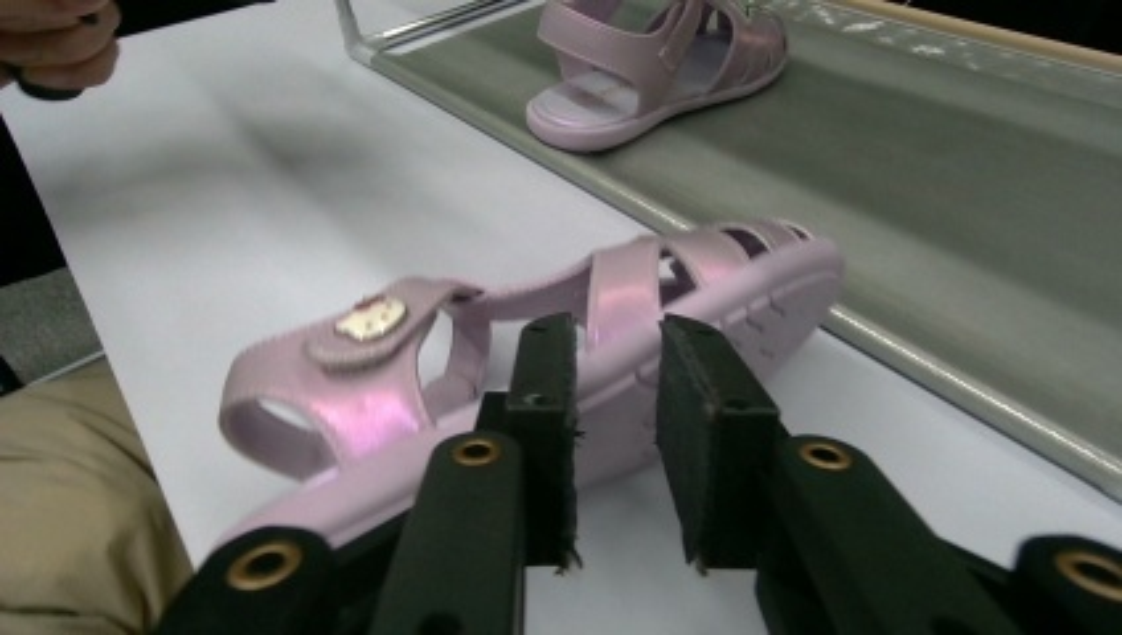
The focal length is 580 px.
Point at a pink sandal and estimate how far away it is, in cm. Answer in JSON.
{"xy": [707, 56], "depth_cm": 32.5}
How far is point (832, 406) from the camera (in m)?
0.188
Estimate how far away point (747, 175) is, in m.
0.276
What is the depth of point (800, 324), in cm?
15.8
